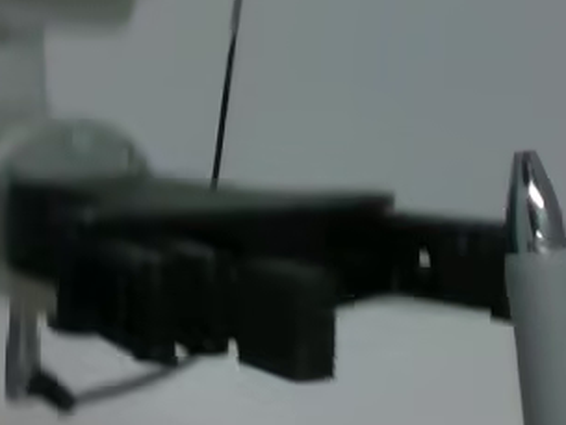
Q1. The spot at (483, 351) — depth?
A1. The distance between the camera and the spot at (483, 351) comes out to 73.0 centimetres.

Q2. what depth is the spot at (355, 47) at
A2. The spot at (355, 47) is at a depth of 71.3 centimetres.

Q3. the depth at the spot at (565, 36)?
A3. Relative to the camera, the spot at (565, 36) sits at a depth of 71.4 centimetres.

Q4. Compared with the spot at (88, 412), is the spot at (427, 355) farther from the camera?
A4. Yes.

